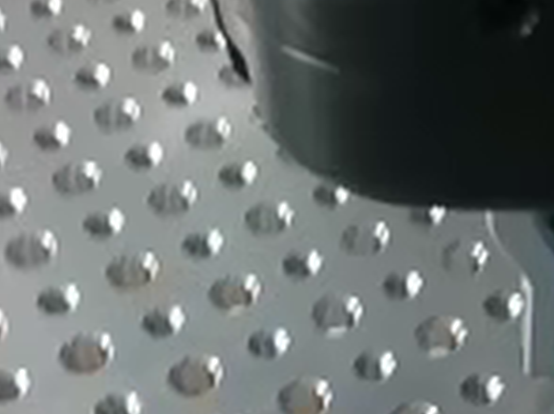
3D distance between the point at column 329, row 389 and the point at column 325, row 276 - 0.026 m
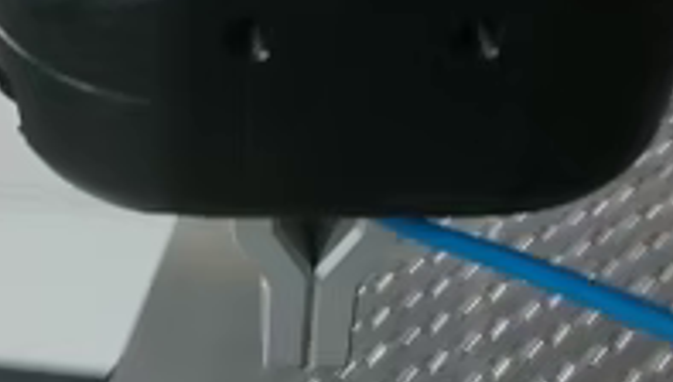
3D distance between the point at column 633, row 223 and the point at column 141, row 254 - 1.181 m
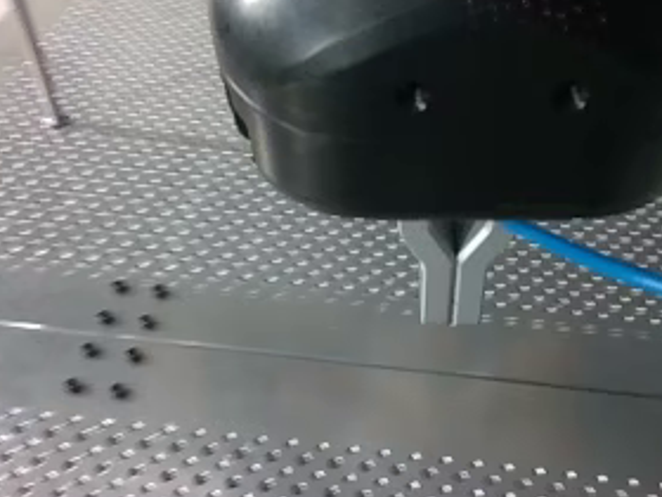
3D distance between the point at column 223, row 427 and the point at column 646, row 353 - 0.310 m
